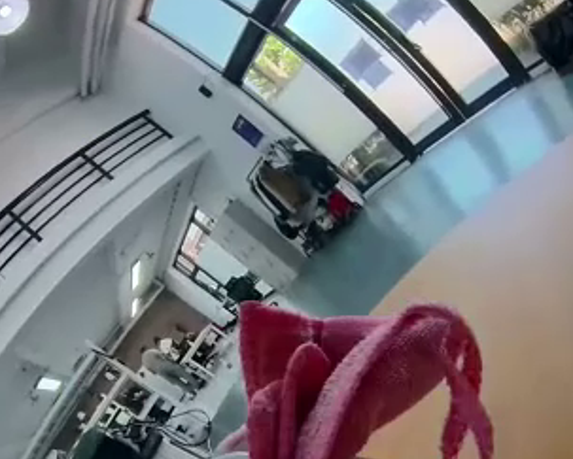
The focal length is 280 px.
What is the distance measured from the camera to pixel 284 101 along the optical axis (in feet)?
13.002

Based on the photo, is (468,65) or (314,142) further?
(314,142)

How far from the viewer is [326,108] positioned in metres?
3.800

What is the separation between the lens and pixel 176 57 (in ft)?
12.570

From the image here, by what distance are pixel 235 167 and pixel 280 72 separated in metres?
1.521

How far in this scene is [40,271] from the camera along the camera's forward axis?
8.905 feet

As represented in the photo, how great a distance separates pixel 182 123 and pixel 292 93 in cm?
175.7

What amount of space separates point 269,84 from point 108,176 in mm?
2488

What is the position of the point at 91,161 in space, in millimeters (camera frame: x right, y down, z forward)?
(-2694, -1074, 3747)

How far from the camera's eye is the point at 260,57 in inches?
147.79

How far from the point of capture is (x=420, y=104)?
3272mm

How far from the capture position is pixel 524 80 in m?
2.507

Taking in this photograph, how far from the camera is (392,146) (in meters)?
3.690

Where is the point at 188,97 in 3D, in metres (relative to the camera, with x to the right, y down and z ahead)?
(-1.406, -1.962, 4.134)

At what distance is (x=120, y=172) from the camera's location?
389.4 centimetres

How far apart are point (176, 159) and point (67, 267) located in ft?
7.034

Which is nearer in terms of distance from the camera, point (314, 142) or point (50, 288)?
point (50, 288)

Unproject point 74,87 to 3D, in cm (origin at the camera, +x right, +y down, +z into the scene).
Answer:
(-337.5, -248.4, 413.8)

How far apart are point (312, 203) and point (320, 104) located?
1302 mm

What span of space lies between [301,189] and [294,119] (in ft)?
3.328
